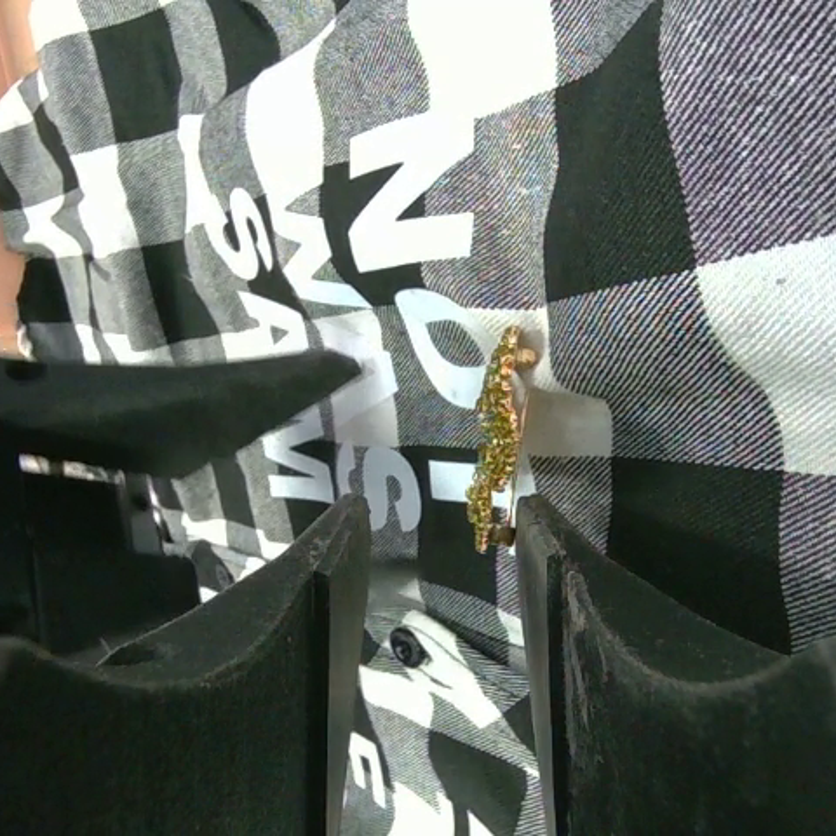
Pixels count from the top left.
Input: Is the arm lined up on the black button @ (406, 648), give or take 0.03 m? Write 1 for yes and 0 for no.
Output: 0
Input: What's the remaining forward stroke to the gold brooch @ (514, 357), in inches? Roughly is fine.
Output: 1 in.
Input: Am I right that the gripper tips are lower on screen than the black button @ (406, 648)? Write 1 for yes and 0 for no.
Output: 0.
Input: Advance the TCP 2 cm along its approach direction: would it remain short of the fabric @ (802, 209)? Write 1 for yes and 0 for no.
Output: 0
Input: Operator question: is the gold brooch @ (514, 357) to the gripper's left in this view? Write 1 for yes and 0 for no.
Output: 0
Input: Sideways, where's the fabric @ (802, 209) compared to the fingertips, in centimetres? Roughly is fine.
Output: Right by 5 cm.
